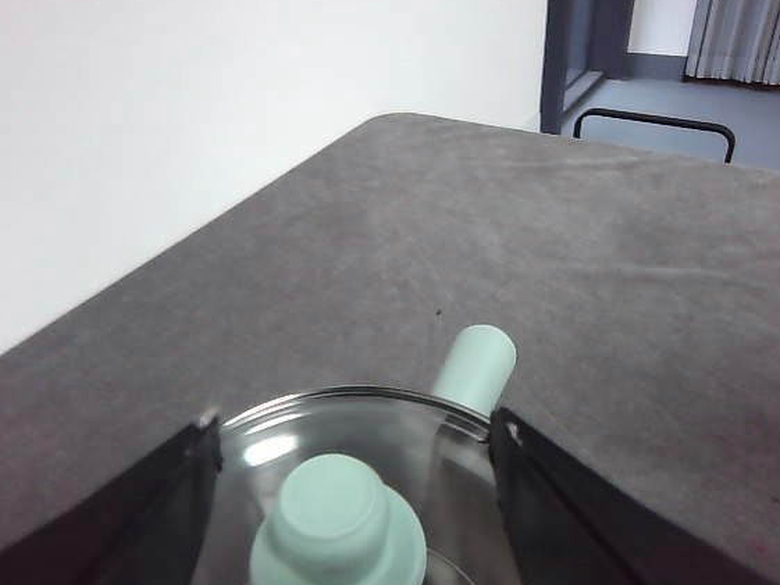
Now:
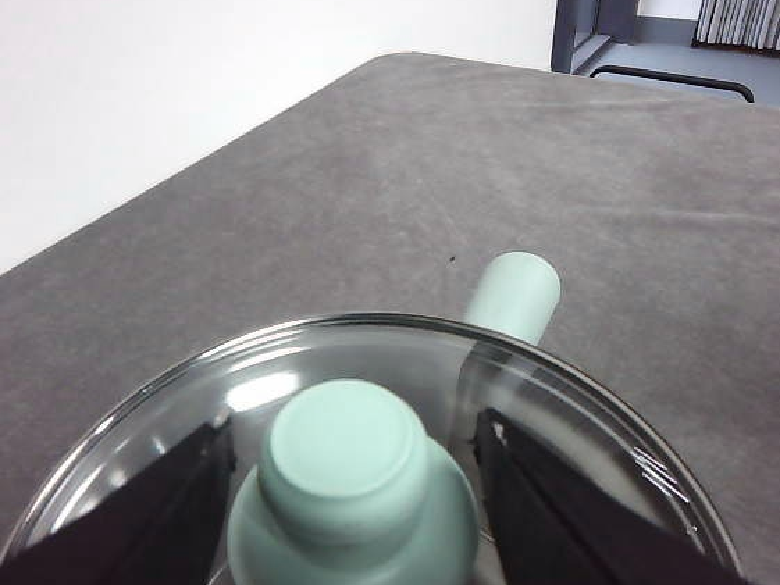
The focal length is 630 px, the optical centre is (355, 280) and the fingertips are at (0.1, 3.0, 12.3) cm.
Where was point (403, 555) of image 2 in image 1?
[371, 576]
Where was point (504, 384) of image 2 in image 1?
[460, 443]
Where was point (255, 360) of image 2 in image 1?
[265, 425]
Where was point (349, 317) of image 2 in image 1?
[343, 389]
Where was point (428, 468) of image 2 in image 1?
[392, 516]
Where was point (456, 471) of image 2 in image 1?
[414, 517]
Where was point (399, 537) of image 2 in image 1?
[366, 564]
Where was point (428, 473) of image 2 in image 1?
[392, 519]
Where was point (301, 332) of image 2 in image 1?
[305, 402]
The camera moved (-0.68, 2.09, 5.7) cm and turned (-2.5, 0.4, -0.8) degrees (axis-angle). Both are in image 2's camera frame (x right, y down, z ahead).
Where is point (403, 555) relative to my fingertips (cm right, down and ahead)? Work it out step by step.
Match in image 1: (371, 576)
Lens distortion: small
With the camera's turn undone = (371, 576) rotated by (2.5, -0.4, 0.8) degrees = (362, 543)
Parallax in x = 362 - 403 = -41 px
Pixels from centre = 362 - 355 = 7 px
Depth = (focal length * move right - pixels from centre * move ahead) / parallax = (630 * (-0.68) - 7 * 5.7) / (-41) = (-428.4 - 39.9) / (-41) = -468.3 / (-41) = 11.4 cm
Right of the camera = (x - centre x) * depth / focal length = (403 - 355) * 11.4 / 630 = 0.9 cm
Down from the camera = (y - centre y) * depth / focal length = (555 - 280) * 11.4 / 630 = 5.0 cm
From the fingertips = (right, down, depth) - fingertips = (0.9, 5.0, 11.4) - (0.1, 3.0, 12.3) = (0.8, 2.0, -0.9) cm
Is that point where the fingertips would close? maybe
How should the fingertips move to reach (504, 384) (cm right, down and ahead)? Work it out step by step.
Match in image 1: (460, 443)
Lens distortion: small
With the camera's turn undone = (460, 443) rotated by (2.5, -0.4, 0.8) degrees = (452, 415)
Parallax in x = 452 - 504 = -52 px
Pixels from centre = 452 - 355 = 97 px
Depth = (focal length * move right - pixels from centre * move ahead) / parallax = (630 * (-0.68) - 97 * 5.7) / (-52) = (-428.4 - 552.9) / (-52) = -981.3 / (-52) = 18.9 cm
Right of the camera = (x - centre x) * depth / focal length = (504 - 355) * 18.9 / 630 = 4.5 cm
Down from the camera = (y - centre y) * depth / focal length = (384 - 280) * 18.9 / 630 = 3.1 cm
From the fingertips = (right, down, depth) - fingertips = (4.5, 3.1, 18.9) - (0.1, 3.0, 12.3) = (4.4, 0.1, 6.6) cm
Is that point where the fingertips would close? no
